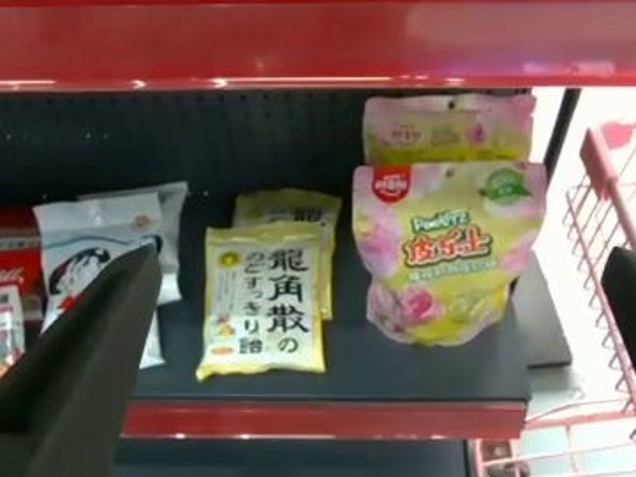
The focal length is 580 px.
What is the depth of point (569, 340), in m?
1.151
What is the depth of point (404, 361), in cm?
60.4
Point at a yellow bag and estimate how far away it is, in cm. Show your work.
Pixel: (263, 257)
Opposite edges: (205, 302), (316, 300)
Size in pixels = √((316 − 205)² + (302 − 300)²) = 111 px
Real size ≈ 11.9 cm
Distance = focal length × real size / size in pixels = 580 × 11.9 / 111 = 62.2 cm
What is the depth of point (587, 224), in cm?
54.2
